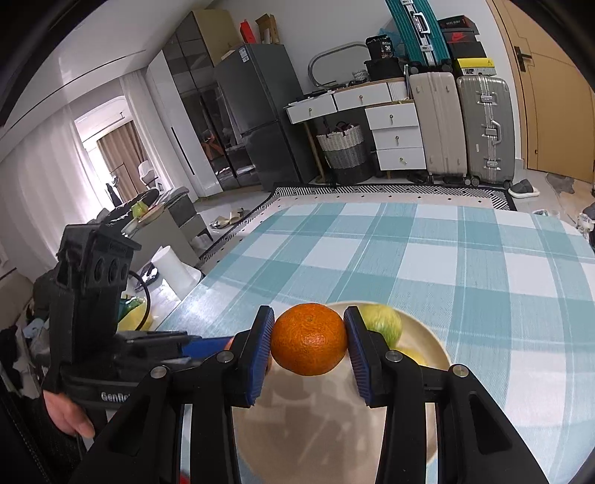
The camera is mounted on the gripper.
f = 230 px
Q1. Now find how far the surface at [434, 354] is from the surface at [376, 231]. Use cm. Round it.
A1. 22

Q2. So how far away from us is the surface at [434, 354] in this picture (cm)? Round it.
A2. 15

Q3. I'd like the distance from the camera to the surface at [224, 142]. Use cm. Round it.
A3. 204

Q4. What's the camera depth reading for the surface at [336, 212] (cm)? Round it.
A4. 42

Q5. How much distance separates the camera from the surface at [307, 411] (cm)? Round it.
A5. 16

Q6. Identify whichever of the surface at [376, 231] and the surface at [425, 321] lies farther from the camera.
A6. surface at [376, 231]

